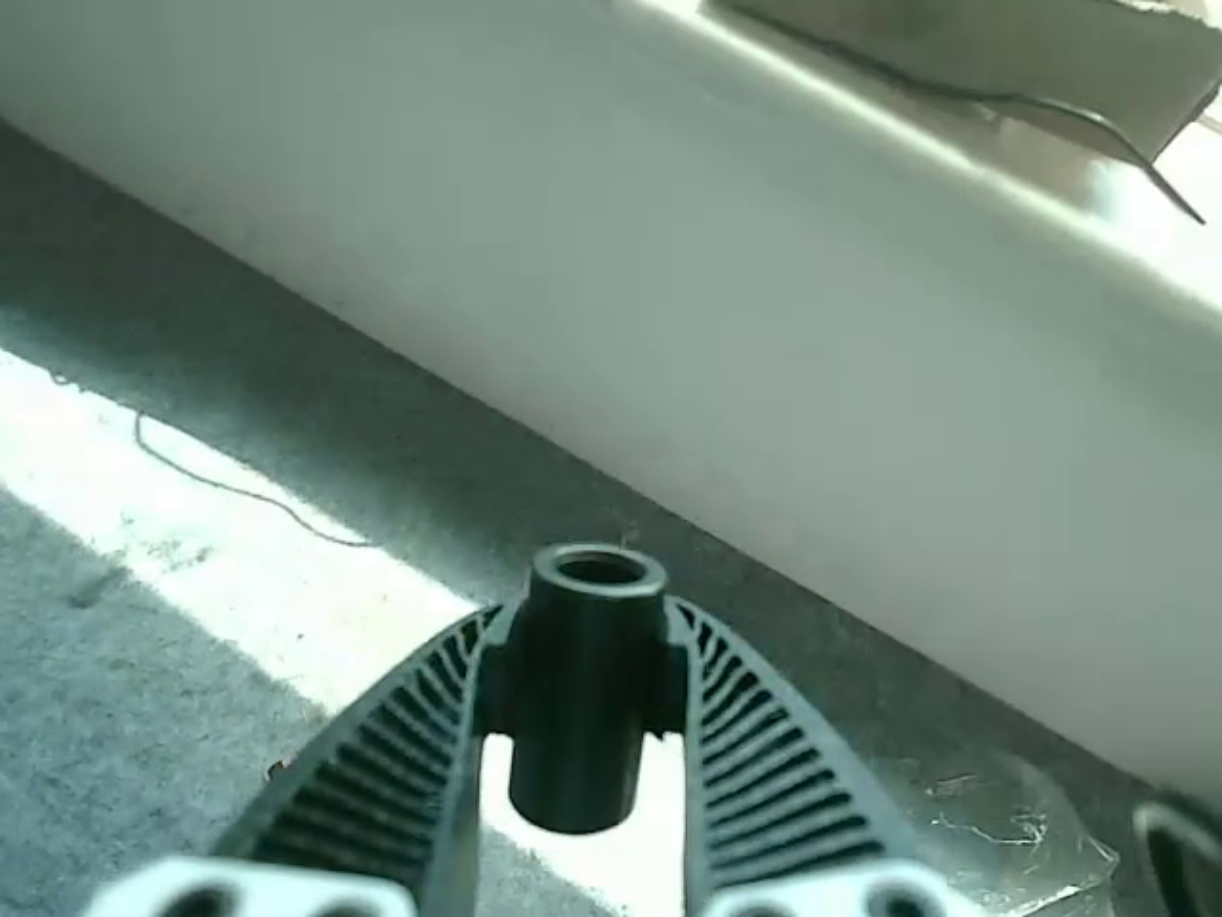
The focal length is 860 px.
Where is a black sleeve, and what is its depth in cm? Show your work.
Location: (583, 688)
Endpoints: (580, 543), (580, 833)
Size in pixels = 833 - 543 = 290 px
True size ≈ 4.1 cm
Depth = focal length × true size / size in pixels = 860 × 4.1 / 290 = 12.2 cm
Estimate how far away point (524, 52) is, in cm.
40.0
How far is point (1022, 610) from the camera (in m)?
0.47
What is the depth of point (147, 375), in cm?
48.6
